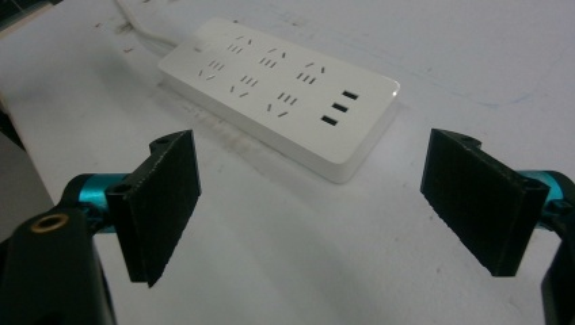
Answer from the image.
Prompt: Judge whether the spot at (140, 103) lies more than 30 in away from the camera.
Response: no

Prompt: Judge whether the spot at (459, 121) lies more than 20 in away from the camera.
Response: no

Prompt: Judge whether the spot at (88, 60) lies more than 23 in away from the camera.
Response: no

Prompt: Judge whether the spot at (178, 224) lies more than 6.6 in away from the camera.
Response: no

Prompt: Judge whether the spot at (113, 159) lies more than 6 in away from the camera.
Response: yes

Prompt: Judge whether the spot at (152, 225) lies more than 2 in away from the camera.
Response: yes

